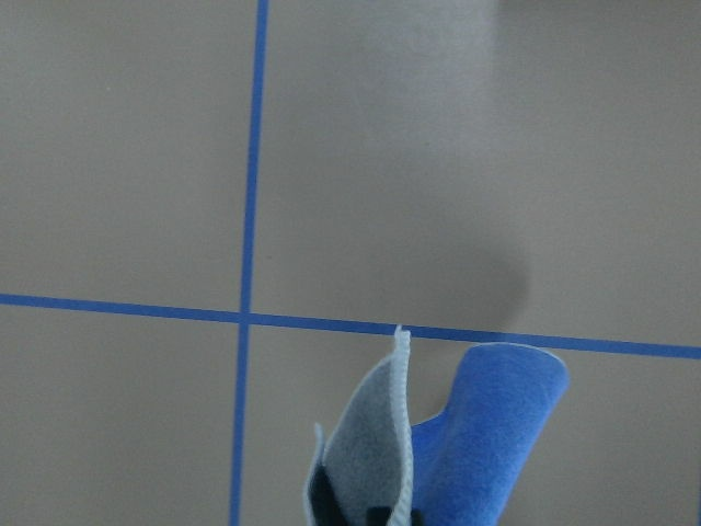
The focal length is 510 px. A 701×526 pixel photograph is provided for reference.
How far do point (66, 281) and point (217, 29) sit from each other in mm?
277

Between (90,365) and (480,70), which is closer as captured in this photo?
(480,70)

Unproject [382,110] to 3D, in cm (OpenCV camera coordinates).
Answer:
(2.7, -13.3, 44.7)

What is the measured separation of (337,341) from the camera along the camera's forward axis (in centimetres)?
45.3

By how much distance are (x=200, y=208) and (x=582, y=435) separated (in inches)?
15.33

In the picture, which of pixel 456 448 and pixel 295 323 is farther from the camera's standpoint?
pixel 295 323

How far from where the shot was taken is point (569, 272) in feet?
1.406

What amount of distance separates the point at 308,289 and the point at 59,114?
294 mm

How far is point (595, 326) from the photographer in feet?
1.398

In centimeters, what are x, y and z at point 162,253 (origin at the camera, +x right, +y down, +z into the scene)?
(-17.6, -0.7, 47.3)

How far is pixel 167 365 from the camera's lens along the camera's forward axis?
1.551 feet

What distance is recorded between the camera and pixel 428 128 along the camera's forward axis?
44.2 cm

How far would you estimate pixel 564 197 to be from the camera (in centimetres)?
42.9

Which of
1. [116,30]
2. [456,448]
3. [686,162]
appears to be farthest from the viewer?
[116,30]

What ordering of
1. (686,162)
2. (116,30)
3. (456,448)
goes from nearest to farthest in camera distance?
(456,448)
(686,162)
(116,30)

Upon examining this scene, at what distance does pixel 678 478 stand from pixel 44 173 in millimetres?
630

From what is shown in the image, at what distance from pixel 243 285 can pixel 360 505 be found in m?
0.317

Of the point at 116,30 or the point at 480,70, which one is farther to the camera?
the point at 116,30

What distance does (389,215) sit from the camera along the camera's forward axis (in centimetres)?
44.7

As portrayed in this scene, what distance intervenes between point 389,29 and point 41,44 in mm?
335

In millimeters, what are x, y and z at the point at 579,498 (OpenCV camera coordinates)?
(193, 201, 428)

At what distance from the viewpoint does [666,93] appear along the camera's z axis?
0.418m

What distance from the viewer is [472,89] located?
17.22 inches
